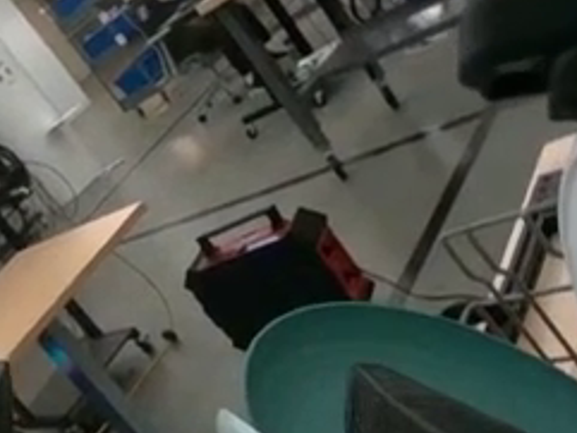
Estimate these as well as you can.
Distance of pixel column 367, row 108 from the lens? A rough figure will do. Say it as you would aloud.
=> Four hundred fourteen centimetres.
closer one? pixel column 501, row 379 / pixel column 300, row 192
=> Pixel column 501, row 379.
What is the depth value of pixel column 506, row 367? A rough figure will do. Say it as you would aloud.
=> Forty-nine centimetres.
Which object has the greater depth, pixel column 353, row 118 or pixel column 80, row 383?
=> Pixel column 353, row 118.
